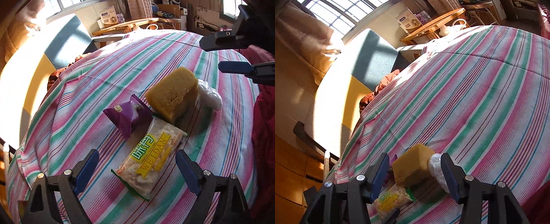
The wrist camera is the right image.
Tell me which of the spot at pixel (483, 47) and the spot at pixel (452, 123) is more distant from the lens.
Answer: the spot at pixel (483, 47)
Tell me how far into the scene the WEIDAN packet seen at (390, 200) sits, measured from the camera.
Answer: around 171 mm
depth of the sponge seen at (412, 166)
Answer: around 160 mm
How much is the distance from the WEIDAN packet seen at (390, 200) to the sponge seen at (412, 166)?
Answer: around 95 mm
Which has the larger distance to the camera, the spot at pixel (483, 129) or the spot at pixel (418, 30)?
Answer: the spot at pixel (418, 30)
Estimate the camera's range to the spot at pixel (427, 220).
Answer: around 129 mm
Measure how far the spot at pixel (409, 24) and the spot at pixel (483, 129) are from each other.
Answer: around 1070 mm
